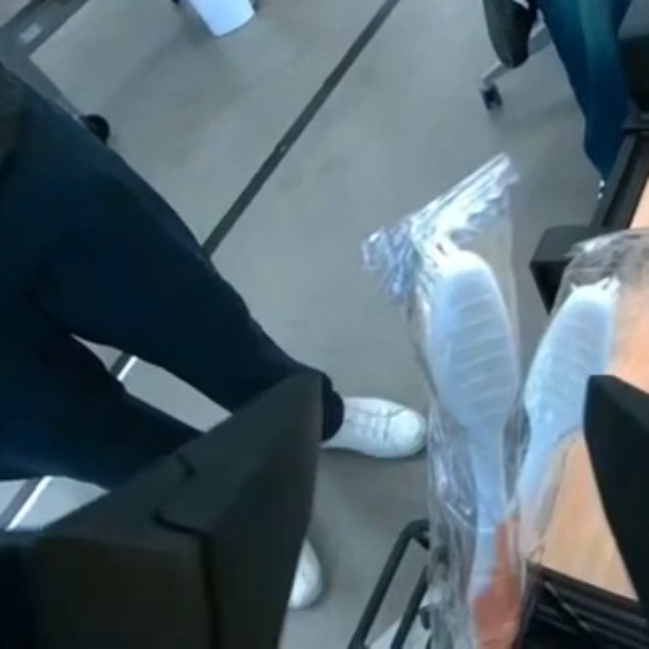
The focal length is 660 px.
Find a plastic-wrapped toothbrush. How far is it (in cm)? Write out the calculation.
Position in the image: (577, 345)
Endpoints: (517, 498), (602, 280)
Apparent span = √((602 - 517)² + (498 - 280)²) = 234 px
Actual span ≈ 4.6 cm
Distance = focal length × actual span / apparent span = 660 × 4.6 / 234 = 13.0 cm
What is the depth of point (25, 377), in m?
0.686
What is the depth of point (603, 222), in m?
0.358
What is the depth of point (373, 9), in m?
2.713
